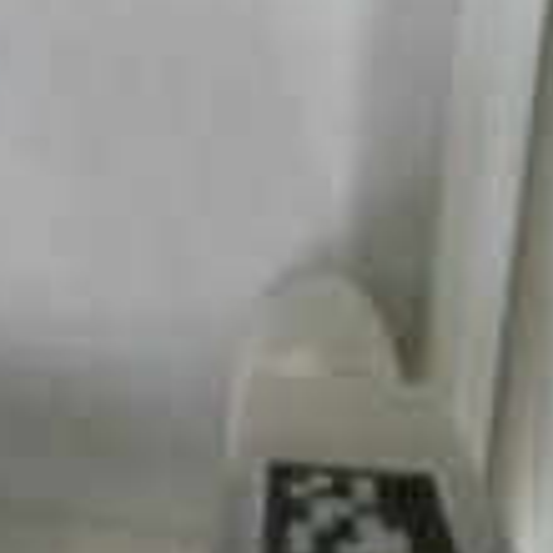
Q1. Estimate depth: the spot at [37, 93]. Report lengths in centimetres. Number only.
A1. 14.5

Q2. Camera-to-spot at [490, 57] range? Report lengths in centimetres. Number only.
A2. 12.3

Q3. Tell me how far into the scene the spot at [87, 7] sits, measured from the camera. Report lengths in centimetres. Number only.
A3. 14.2

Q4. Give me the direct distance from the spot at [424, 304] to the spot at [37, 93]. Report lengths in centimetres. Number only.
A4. 7.5

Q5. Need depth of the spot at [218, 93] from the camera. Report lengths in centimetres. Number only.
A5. 14.5

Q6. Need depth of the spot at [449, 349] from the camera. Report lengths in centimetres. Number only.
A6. 13.4

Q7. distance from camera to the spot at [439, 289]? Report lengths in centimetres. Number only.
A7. 14.3

